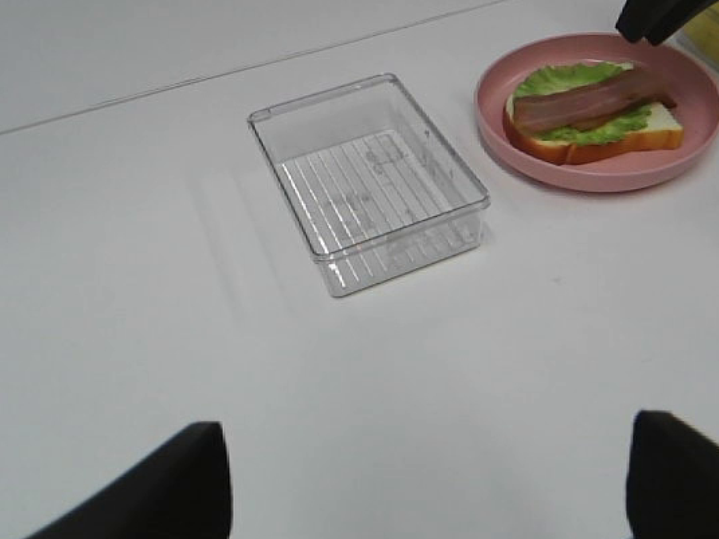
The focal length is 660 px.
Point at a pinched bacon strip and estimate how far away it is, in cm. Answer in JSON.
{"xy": [585, 106], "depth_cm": 55.7}
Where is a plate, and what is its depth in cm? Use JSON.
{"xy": [631, 170], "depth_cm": 54.2}
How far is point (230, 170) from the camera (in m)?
0.577
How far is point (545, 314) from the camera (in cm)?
45.6
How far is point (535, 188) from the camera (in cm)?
54.3
